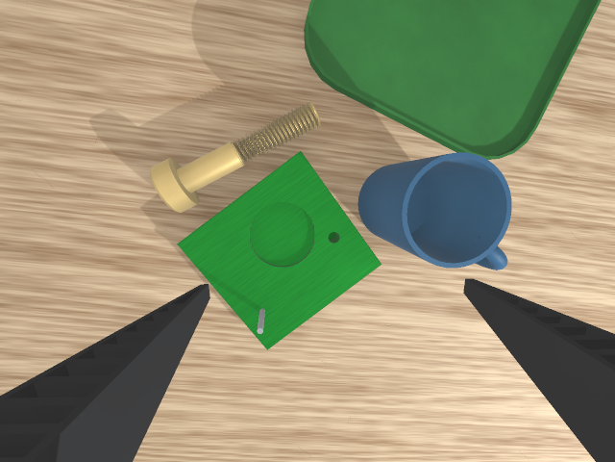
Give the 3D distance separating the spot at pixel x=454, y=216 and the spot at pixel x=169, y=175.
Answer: 20.5 cm
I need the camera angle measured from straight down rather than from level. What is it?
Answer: 10 deg
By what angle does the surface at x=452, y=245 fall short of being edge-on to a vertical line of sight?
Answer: 0 deg
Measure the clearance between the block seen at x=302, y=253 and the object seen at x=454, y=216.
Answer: 1.0 cm
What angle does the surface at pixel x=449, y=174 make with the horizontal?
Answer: 90 deg
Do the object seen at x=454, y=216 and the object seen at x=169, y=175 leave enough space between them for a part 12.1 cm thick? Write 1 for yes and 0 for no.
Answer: 0
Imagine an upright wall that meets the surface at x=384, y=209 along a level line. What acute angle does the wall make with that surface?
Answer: 0 deg
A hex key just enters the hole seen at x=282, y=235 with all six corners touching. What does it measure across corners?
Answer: 5.1 cm
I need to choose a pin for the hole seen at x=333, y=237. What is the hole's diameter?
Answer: 0.9 cm
